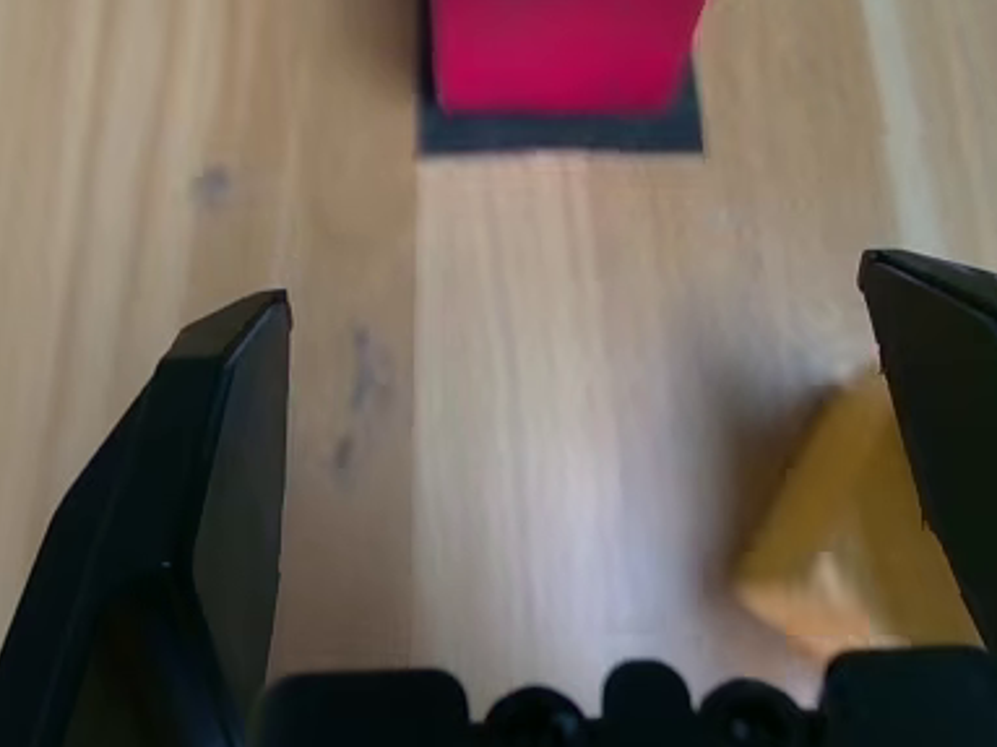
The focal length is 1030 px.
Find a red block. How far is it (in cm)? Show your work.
Location: (560, 45)
Edges: (432, 28), (688, 55)
Size in pixels = sqrt((688 - 432)**2 + (55 - 28)**2) = 257 px
Actual size ~ 4.0 cm
Depth = focal length * actual size / size in pixels = 1030 * 4.0 / 257 = 16.0 cm
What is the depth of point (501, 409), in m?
0.160
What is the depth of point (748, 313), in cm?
16.6
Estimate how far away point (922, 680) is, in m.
0.061
